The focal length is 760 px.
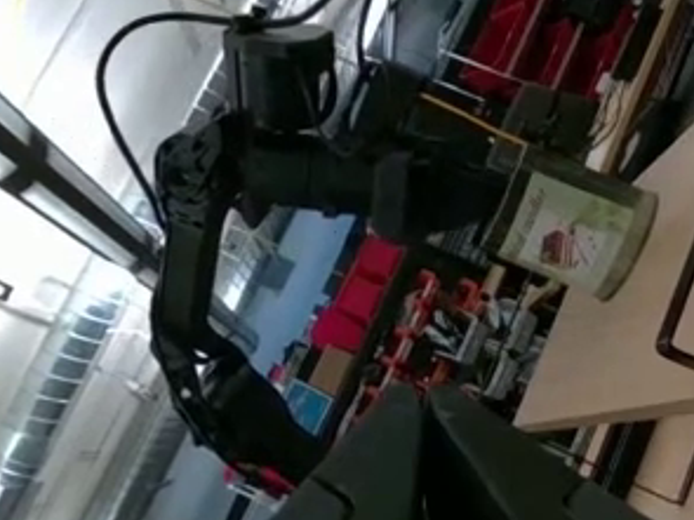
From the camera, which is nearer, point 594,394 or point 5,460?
point 594,394

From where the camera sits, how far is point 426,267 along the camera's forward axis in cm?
272.2

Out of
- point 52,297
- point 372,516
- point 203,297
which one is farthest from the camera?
point 52,297

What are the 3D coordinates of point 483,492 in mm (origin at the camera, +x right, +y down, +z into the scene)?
(13, 23, 73)

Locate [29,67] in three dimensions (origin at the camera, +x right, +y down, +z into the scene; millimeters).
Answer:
(-1235, -747, 2954)

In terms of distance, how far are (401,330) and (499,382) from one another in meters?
0.39

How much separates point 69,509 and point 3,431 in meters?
0.70

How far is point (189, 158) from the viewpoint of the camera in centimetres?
58.2

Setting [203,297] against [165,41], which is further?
[165,41]

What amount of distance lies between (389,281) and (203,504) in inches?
92.83

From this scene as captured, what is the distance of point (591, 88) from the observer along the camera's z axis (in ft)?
12.30

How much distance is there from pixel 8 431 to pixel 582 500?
4300 mm

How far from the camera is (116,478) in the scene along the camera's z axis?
14.067 ft

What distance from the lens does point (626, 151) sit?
2967 mm

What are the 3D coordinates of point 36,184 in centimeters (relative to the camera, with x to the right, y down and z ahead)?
(-102.1, -24.6, 249.1)

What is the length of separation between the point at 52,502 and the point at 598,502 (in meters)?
4.77

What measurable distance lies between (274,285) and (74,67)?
1520 mm

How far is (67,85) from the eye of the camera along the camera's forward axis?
125.35 inches

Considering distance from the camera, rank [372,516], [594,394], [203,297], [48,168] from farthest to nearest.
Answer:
1. [48,168]
2. [203,297]
3. [594,394]
4. [372,516]

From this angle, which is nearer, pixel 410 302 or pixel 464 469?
pixel 464 469

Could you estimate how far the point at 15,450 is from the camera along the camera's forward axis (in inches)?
151.41

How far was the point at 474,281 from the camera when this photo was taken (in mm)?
2734

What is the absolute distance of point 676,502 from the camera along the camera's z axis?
2.047 ft
